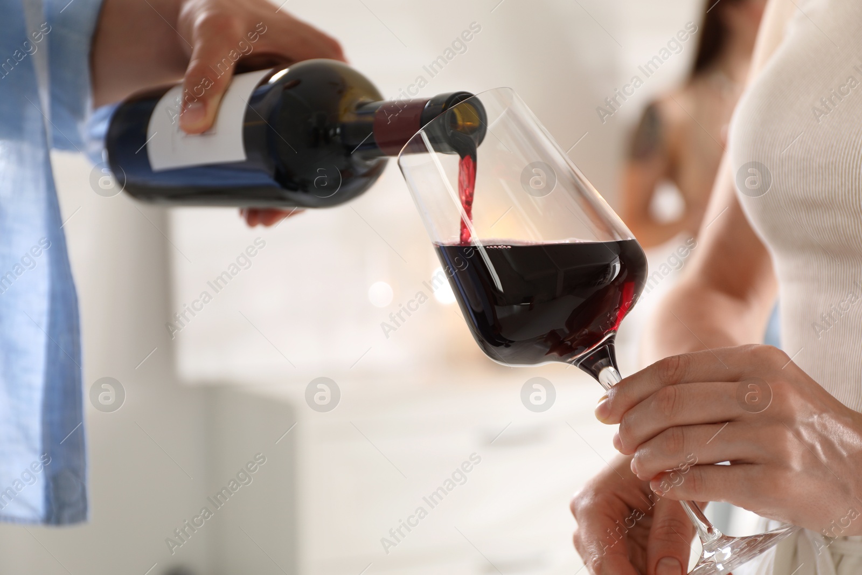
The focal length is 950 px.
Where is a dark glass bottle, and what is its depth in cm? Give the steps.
Location: (291, 139)
Endpoints: (113, 168), (482, 111)
Size in the image = sqrt((482 - 113)^2 + (168 - 111)^2) = 373 px
True size ≈ 23.7 cm
Depth = focal length * true size / size in the image = 950 * 23.7 / 373 = 60.4 cm
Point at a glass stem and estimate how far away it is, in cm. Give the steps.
Location: (607, 383)
Endpoints: (594, 352), (713, 541)
Size in the image = sqrt((713 - 594)^2 + (541 - 352)^2) = 223 px
True size ≈ 11.9 cm
Depth = focal length * true size / size in the image = 950 * 11.9 / 223 = 50.7 cm
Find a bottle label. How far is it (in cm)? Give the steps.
Location: (207, 142)
Endpoints: (148, 157), (271, 70)
Size in the image = sqrt((271 - 148)^2 + (157 - 70)^2) = 151 px
True size ≈ 9.3 cm
Depth = focal length * true size / size in the image = 950 * 9.3 / 151 = 58.5 cm
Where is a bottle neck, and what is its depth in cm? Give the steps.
Location: (393, 122)
Endpoints: (345, 143), (469, 93)
Size in the image = sqrt((469 - 345)^2 + (143 - 93)^2) = 134 px
True size ≈ 8.0 cm
Depth = focal length * true size / size in the image = 950 * 8.0 / 134 = 56.7 cm
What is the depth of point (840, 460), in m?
0.484
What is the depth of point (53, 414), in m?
0.602
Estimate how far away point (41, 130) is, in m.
0.583
